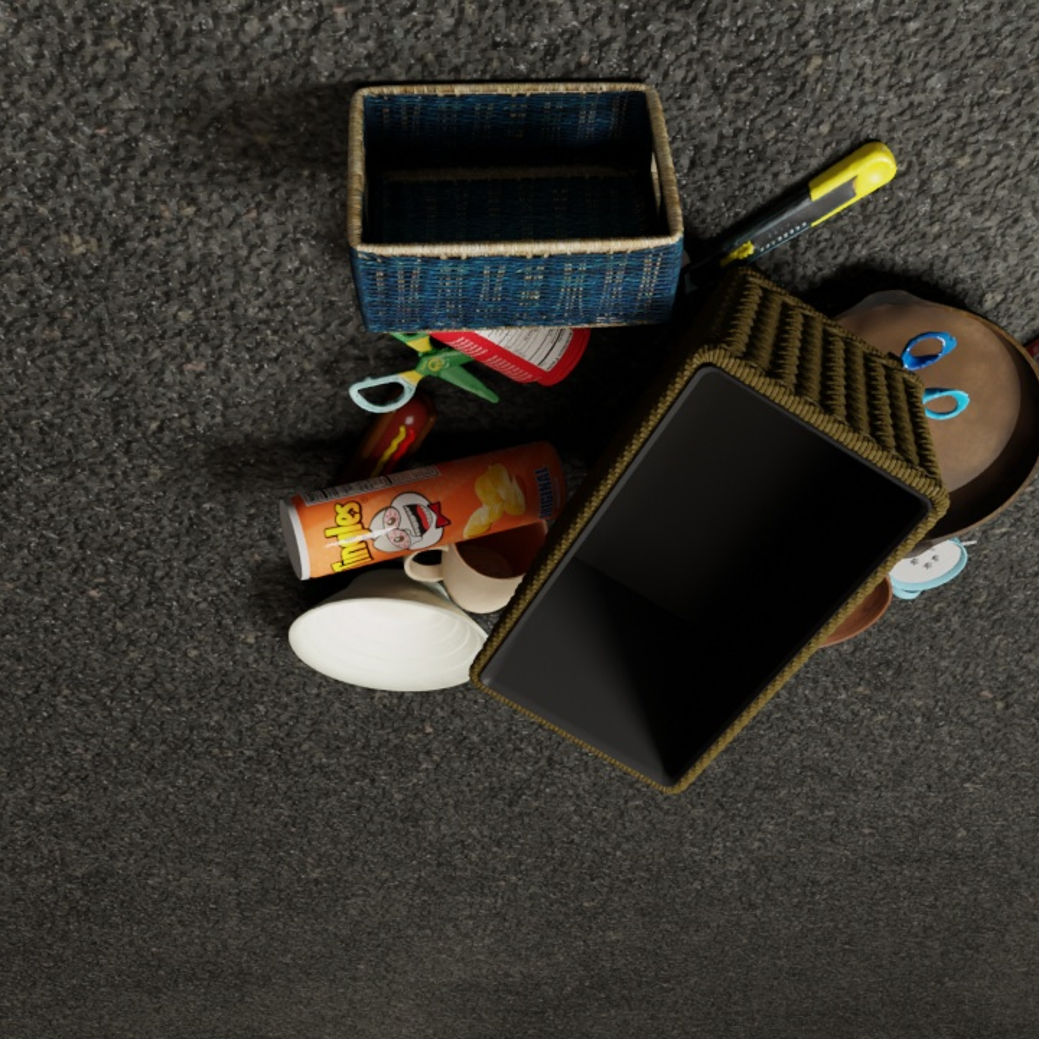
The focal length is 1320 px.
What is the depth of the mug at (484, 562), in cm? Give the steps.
Edge pixels: (403, 569), (547, 532)
True span across the line of sight: about 12.4 cm
Apparent span = sqrt((547 - 403)^2 + (569 - 532)^2) = 149 px
Depth = focal length * true span / apparent span = 1320 * 12.4 / 149 = 109.9 cm
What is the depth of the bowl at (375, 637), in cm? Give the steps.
Edge pixels: (288, 634), (487, 634)
True span across the line of sight: about 17.7 cm
Apparent span = 487 - 288 = 199 px
Depth = focal length * true span / apparent span = 1320 * 17.7 / 199 = 117.4 cm
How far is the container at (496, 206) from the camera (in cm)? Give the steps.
Edge pixels: (348, 208), (682, 208)
True span across the line of sight: about 19.9 cm
Apparent span = 682 - 348 = 334 px
Depth = focal length * true span / apparent span = 1320 * 19.9 / 334 = 78.6 cm
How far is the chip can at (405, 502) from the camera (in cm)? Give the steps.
Edge pixels: (285, 543), (564, 476)
True span across the line of sight: about 22.0 cm
Apparent span = sqrt((564 - 285)^2 + (543 - 476)^2) = 287 px
Depth = focal length * true span / apparent span = 1320 * 22.0 / 287 = 101.2 cm
